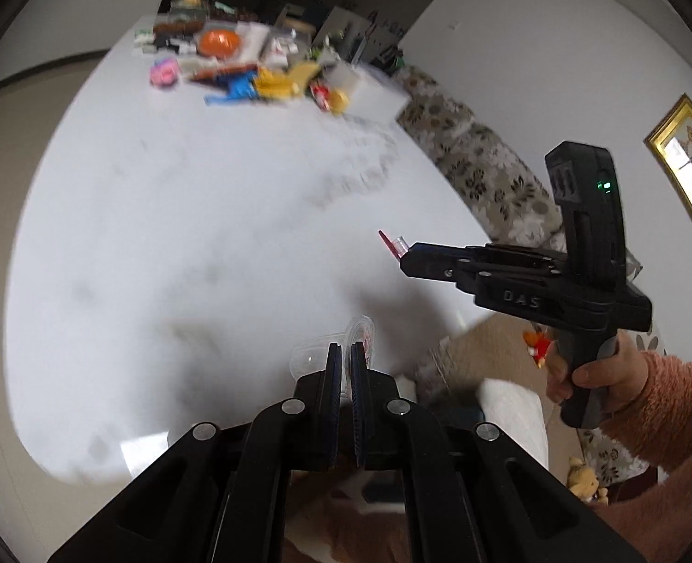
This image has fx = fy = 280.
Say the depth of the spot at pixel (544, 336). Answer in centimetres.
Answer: That's 113.3 cm.
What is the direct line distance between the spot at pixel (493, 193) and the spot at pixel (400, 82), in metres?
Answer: The distance is about 1.101 m.
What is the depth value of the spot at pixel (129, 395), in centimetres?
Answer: Somewhere near 15.1 cm.
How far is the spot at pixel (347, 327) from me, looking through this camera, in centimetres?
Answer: 28.4 cm, roughly.
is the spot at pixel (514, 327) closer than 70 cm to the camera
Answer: nope
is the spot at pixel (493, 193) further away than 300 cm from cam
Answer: nope
